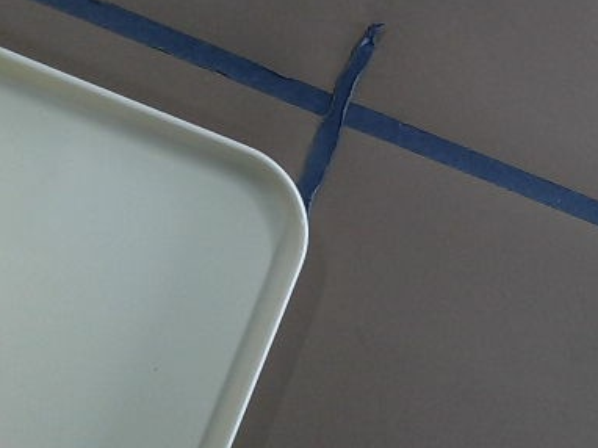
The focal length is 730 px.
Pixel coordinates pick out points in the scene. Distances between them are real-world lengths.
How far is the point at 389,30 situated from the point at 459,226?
86mm

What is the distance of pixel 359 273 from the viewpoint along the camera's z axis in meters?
0.292

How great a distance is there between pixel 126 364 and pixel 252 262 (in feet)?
0.196

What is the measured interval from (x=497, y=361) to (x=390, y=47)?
136mm

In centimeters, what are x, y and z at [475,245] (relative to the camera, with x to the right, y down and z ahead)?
(7.3, 0.9, 29.6)

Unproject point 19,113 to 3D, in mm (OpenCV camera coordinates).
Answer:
(-103, -41, 281)

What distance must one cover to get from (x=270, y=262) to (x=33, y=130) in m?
0.100

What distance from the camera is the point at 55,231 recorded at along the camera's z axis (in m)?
0.281

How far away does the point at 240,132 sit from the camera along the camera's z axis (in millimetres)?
289

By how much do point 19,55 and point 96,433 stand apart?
0.141 m

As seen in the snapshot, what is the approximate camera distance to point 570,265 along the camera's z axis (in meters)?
0.299

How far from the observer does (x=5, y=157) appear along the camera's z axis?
0.920 ft

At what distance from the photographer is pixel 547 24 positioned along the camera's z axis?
300 mm

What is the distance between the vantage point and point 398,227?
294 mm

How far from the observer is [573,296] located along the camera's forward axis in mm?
299

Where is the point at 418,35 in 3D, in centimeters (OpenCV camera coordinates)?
(4.9, -7.8, 29.5)

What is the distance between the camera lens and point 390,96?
294 mm

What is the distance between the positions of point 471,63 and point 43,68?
0.167 meters
